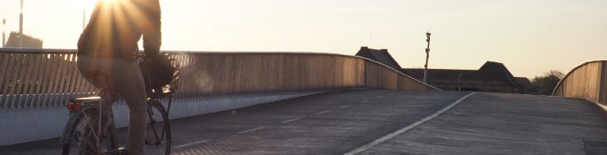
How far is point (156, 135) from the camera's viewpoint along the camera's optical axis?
946 centimetres

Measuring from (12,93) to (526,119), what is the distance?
9933mm

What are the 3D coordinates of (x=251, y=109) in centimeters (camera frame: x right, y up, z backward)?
(-116, -72, -2351)

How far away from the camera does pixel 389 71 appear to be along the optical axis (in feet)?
153

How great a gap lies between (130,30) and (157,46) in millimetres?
359

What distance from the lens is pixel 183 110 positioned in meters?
20.2

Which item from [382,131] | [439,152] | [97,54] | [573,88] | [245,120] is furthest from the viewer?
[573,88]

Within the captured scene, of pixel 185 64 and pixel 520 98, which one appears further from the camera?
pixel 520 98

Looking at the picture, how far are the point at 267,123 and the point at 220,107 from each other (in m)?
4.15

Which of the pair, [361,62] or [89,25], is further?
[361,62]

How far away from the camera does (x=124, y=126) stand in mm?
16941

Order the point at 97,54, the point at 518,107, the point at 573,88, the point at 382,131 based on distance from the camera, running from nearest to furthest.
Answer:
the point at 97,54, the point at 382,131, the point at 518,107, the point at 573,88

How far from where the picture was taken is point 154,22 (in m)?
8.58

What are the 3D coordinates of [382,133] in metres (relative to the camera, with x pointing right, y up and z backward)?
(1.21, -0.85, -16.00)

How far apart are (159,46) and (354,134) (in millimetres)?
7337

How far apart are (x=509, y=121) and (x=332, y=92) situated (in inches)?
526

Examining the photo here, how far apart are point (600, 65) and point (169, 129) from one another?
16.6 metres

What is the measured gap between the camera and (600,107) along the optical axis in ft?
80.4

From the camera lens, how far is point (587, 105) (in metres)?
25.3

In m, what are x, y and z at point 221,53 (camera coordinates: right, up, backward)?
(-1.85, 0.54, -23.44)

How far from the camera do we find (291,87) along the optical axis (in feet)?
93.9

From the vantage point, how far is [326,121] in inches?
739

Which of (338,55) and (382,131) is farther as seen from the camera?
(338,55)
